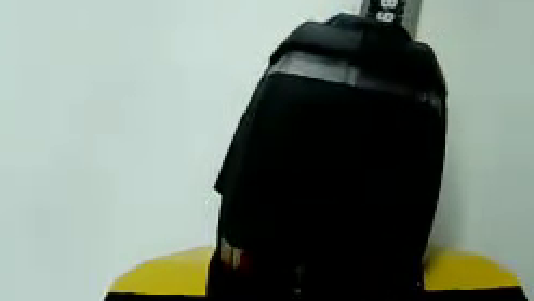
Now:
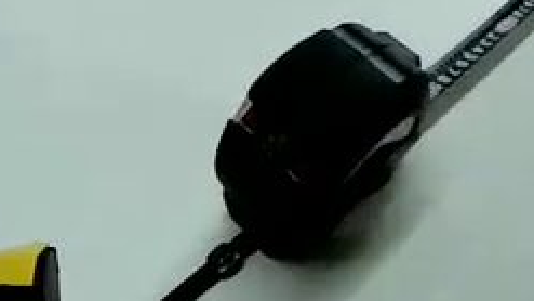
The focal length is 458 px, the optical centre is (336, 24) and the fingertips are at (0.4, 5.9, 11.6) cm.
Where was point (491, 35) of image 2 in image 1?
out of view
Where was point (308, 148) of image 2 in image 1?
[356, 250]
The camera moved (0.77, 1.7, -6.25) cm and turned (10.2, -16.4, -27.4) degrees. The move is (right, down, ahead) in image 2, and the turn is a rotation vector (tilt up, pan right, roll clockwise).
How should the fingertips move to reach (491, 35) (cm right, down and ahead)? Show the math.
Same point in image 1: out of view, so can't triangulate
Estimated depth ≈ 29.2 cm
Right of the camera ≈ 10.3 cm
Down from the camera ≈ 0.8 cm
From the fingertips = (right, down, depth) - fingertips = (10.3, 0.8, 29.2) - (0.4, 5.9, 11.6) = (9.9, -5.1, 17.6) cm
Would closing now pinch that exact spot? no
